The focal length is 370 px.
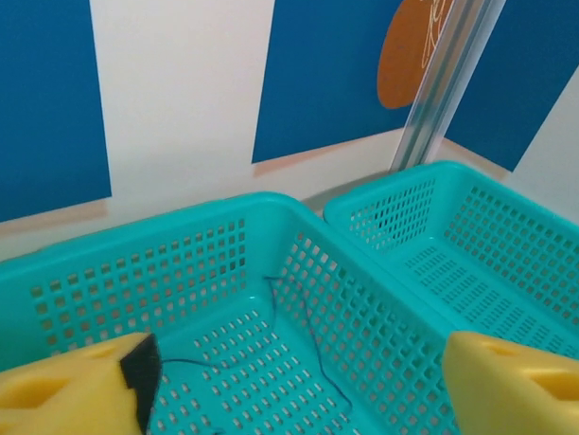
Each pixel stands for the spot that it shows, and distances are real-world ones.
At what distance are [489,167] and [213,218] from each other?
0.36m

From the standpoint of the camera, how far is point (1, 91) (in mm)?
191

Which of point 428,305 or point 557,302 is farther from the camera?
point 557,302

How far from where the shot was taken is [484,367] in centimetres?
7.6

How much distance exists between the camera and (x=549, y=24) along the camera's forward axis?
1.235 feet

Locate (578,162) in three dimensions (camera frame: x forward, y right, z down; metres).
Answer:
(0.391, 0.311, -0.059)

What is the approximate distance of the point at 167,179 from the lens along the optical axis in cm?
29.0

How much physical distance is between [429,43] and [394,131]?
0.358ft

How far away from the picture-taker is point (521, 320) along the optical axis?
1.370 feet

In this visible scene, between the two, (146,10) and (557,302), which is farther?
(557,302)

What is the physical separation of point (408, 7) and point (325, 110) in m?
0.13

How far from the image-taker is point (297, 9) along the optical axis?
10.89 inches

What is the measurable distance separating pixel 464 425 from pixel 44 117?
0.24m

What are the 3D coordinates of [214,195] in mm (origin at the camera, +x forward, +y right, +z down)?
(332, -67, -19)

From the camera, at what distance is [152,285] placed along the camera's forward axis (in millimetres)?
293

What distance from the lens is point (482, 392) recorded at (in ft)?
0.25

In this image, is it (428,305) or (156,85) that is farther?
(428,305)

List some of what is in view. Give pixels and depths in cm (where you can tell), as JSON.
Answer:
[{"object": "thin dark wire", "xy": [318, 351]}, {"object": "basket floor", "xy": [247, 364], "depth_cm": 31.6}]
